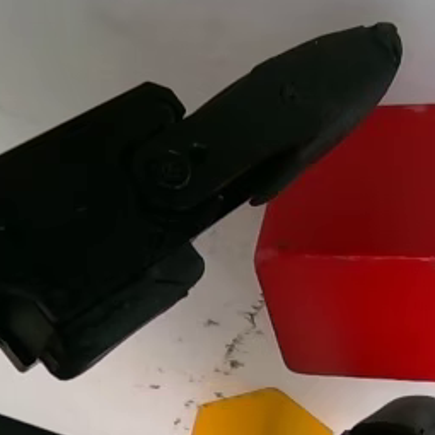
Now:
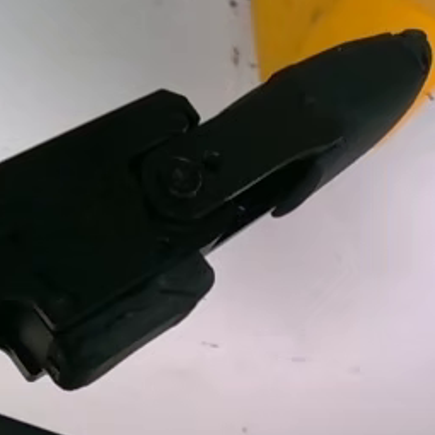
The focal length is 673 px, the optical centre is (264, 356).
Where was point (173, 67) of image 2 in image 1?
[142, 404]
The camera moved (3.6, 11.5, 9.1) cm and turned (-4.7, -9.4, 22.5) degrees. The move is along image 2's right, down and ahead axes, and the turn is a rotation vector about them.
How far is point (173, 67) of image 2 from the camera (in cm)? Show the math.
Same point in image 1: (142, 404)
Lens distortion: small
Corrected for the turn = (142, 404) rotated by (4.7, 9.4, -22.5) degrees = (268, 371)
Disparity in y = 371 - 67 = 304 px
Pixels from centre = 371 - 356 = 15 px
Depth = (focal length * move down - pixels from centre * move ahead) / disparity = (673 * 11.5 - 15 * 9.1) / 304 = (7739.5 - 136.5) / 304 = 7603 / 304 = 25.0 cm
